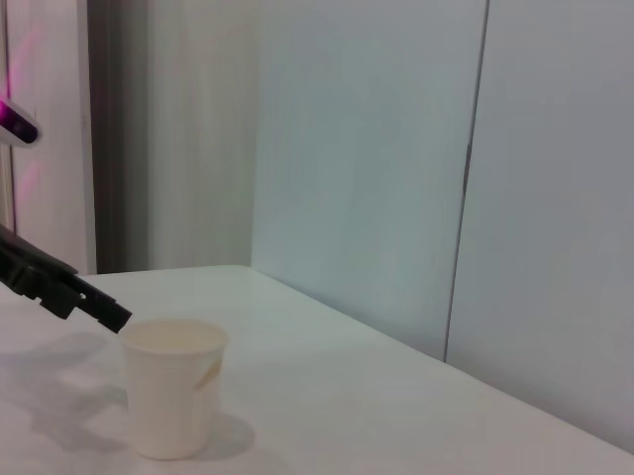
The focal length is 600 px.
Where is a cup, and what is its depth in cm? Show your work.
Pixel: (172, 355)
Opposite edges: (128, 393), (216, 385)
Size in the image = sqrt((216 - 128)^2 + (393 - 385)^2) = 88 px
True size ≈ 5.8 cm
Depth = focal length * true size / size in the image = 600 * 5.8 / 88 = 39.5 cm
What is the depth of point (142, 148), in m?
1.46
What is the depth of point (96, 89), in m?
1.54
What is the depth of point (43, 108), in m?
1.68
